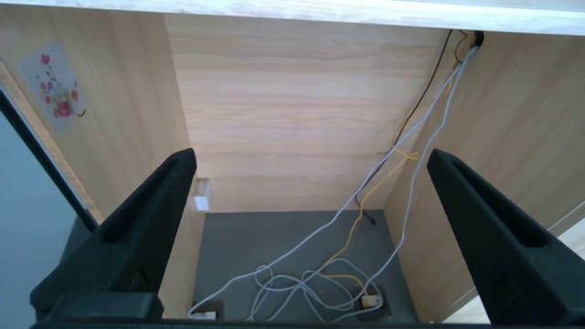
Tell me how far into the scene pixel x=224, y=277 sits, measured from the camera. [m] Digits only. 1.010
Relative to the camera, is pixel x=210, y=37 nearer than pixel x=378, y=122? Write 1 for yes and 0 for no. 1
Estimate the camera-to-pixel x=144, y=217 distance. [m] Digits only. 0.092
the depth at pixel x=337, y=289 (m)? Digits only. 1.025
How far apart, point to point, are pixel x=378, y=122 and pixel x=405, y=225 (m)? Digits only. 0.385
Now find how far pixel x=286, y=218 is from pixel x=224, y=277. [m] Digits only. 0.303
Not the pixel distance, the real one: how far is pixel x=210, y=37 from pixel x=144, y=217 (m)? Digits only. 0.694
